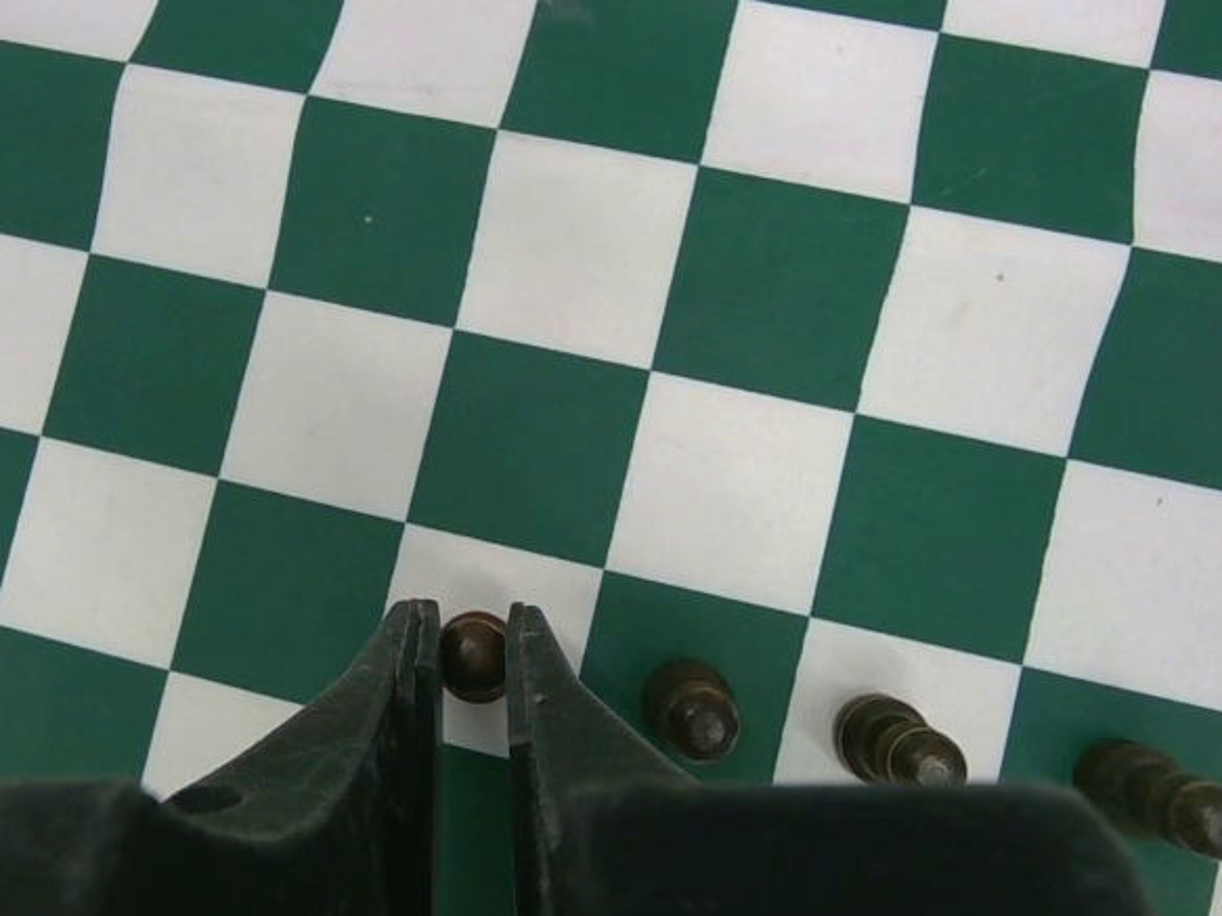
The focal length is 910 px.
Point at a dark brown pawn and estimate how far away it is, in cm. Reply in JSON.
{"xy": [1153, 797], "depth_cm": 13.7}
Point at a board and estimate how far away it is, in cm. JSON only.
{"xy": [801, 336], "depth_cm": 16.3}
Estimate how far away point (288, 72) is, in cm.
17.5
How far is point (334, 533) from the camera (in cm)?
16.8
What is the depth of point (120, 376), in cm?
17.4
